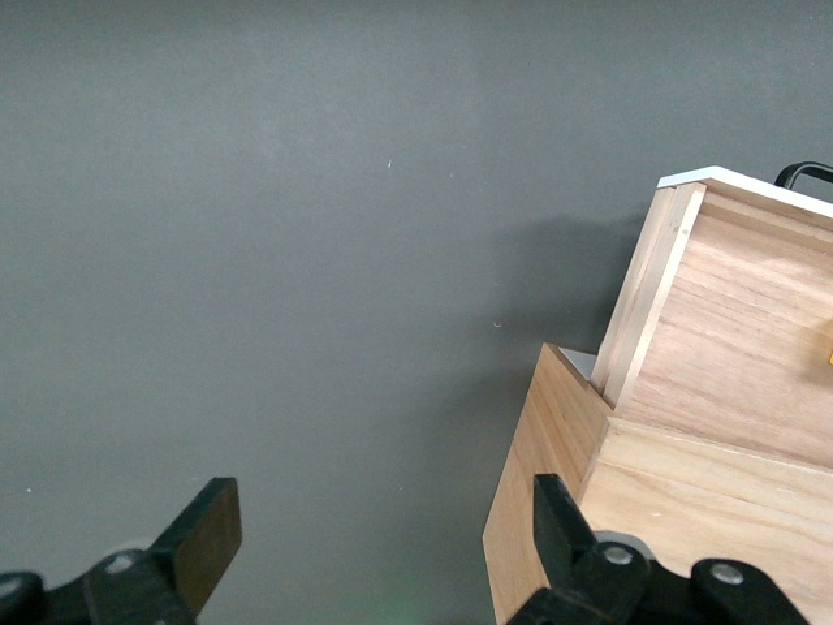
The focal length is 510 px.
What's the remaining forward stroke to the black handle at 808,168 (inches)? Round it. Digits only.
9

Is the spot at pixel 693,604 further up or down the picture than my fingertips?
down

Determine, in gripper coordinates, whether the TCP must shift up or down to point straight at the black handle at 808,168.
up

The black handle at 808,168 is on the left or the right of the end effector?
right

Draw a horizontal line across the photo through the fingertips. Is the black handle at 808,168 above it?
yes

